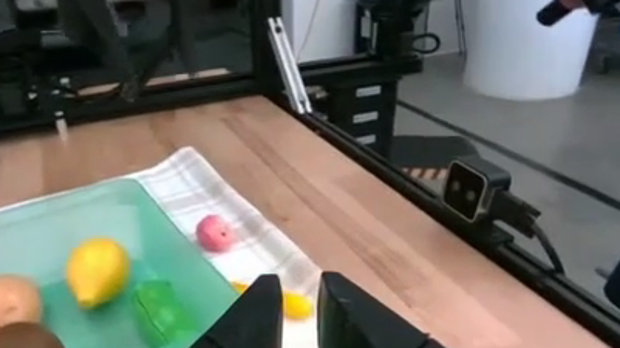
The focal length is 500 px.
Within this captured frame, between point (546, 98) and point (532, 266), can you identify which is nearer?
point (532, 266)

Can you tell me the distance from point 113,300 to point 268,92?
1.645 feet

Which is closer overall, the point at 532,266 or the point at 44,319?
the point at 44,319

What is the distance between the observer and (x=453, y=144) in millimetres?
2740

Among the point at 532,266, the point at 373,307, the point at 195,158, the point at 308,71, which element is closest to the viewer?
the point at 373,307

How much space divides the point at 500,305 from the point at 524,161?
2.36 metres

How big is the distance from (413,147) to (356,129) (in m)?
1.87

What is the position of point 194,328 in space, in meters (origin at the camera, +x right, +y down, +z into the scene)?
(-0.069, 0.092, 0.289)

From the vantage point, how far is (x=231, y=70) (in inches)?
32.69

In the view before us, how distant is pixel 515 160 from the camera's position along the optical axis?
8.398ft

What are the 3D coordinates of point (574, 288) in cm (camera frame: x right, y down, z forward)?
(18.6, 8.2, 37.0)

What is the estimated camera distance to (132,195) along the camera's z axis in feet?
1.22

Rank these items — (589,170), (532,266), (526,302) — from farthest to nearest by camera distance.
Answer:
(589,170), (532,266), (526,302)

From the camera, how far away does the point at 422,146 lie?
272.4cm

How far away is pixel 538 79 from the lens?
333.3 centimetres

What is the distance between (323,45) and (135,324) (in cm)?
362.7

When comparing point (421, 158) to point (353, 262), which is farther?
point (421, 158)

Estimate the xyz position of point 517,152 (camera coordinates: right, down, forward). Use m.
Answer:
(1.026, -0.103, 2.637)

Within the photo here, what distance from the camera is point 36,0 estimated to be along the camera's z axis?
0.35 m

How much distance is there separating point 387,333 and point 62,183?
0.52 meters

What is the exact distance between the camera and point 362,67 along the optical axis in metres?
0.85

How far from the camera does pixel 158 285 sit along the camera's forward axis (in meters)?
0.32

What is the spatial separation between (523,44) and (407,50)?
267.8 centimetres
